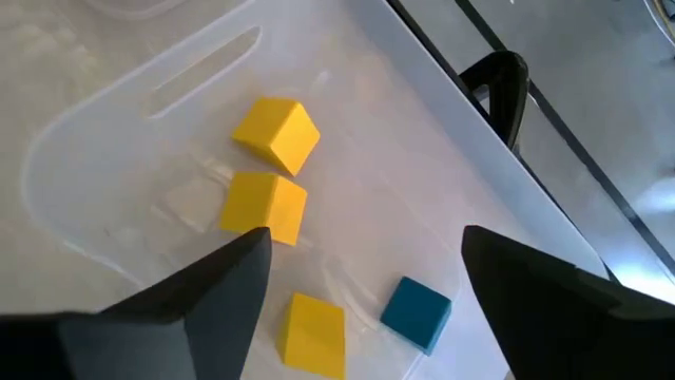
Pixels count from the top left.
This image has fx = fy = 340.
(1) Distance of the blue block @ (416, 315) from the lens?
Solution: 196mm
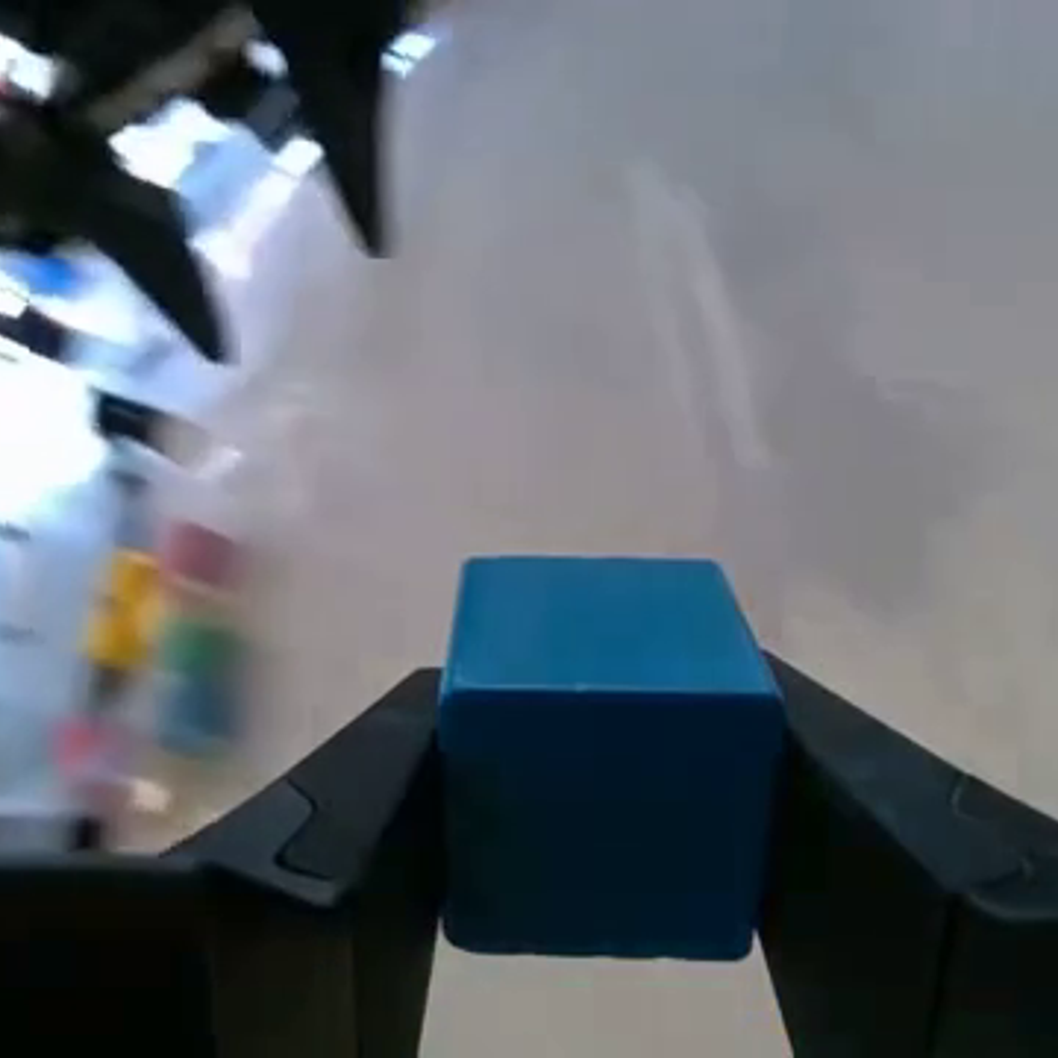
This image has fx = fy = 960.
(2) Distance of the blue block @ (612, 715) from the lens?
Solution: 81mm
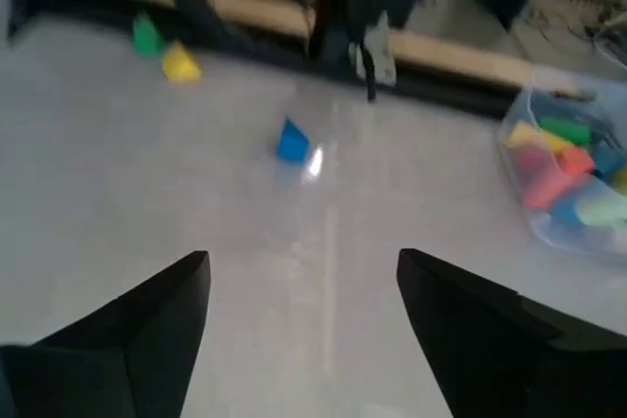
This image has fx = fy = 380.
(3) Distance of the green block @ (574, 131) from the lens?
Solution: 431mm
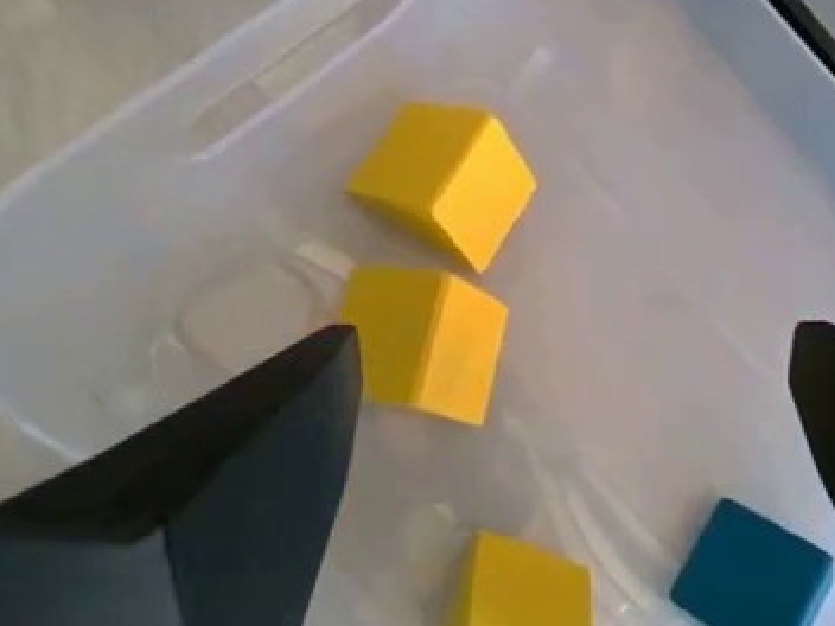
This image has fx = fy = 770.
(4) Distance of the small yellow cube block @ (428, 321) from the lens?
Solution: 177mm
